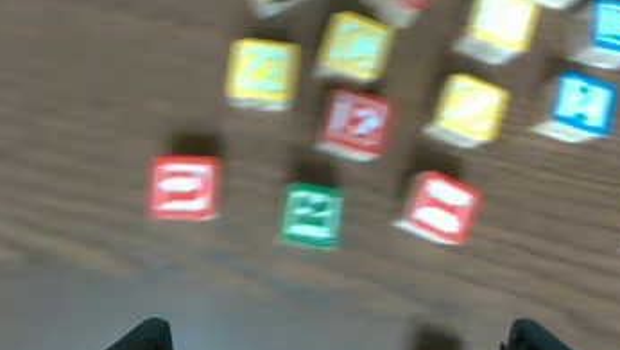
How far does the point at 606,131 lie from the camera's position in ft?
1.025

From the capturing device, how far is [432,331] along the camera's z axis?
1.068 ft

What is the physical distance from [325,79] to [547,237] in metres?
0.158

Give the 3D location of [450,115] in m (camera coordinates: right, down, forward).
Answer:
(0.075, -0.032, 0.307)

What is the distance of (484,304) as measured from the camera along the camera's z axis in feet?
1.080

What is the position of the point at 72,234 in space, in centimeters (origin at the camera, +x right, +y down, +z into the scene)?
(-12.6, 3.1, 31.5)

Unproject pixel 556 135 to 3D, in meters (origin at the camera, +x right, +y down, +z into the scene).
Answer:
(0.145, -0.023, 0.336)

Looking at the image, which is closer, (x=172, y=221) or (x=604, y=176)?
(x=172, y=221)

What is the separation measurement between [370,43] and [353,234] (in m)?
0.105

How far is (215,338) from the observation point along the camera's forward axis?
0.316 meters

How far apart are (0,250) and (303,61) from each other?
0.624 ft

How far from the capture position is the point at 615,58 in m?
0.325

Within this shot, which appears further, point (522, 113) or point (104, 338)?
point (522, 113)

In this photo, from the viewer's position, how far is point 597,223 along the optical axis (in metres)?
0.339

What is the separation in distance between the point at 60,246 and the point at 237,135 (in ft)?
0.361

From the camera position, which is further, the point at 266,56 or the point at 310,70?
the point at 310,70

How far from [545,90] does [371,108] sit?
0.111 meters

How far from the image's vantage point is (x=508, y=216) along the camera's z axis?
334 mm

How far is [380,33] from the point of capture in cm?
30.6

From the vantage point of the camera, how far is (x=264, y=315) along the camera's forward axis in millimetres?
319

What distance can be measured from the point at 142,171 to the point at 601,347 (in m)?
0.278
